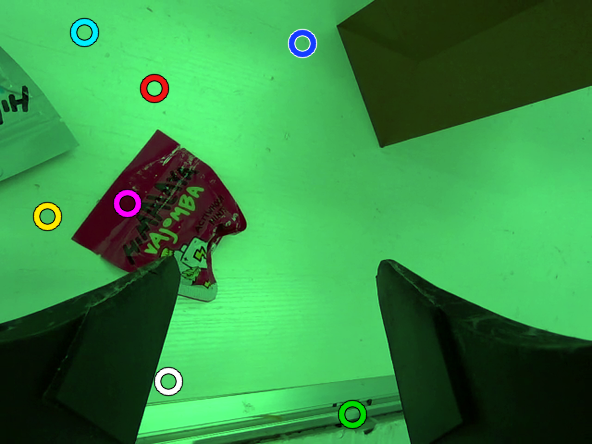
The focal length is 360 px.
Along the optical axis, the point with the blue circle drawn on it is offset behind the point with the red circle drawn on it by 5.0 centimeters.
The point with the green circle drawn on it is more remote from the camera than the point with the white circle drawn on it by 8.1 centimeters.
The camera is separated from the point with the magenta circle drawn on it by 23.3 centimeters.
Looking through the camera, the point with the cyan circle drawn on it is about 22.1 centimeters away.
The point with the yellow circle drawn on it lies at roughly 21.6 centimeters from the camera.
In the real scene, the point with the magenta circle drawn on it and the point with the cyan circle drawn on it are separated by 10.8 centimeters, point to point.
